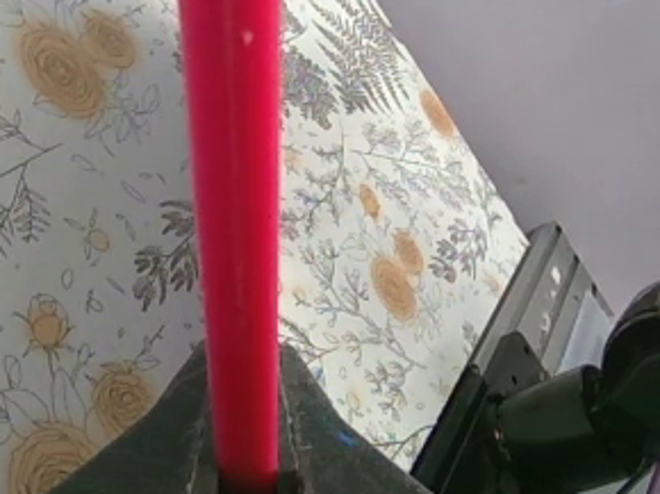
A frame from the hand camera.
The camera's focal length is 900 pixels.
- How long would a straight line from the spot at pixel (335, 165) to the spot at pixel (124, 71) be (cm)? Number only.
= 15.5
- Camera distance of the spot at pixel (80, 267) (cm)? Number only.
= 31.5
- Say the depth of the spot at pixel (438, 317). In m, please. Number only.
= 0.522
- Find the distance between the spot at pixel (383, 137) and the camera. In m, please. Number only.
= 0.574
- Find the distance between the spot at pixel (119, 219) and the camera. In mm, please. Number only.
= 343
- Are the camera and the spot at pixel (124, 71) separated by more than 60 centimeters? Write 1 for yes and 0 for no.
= 0
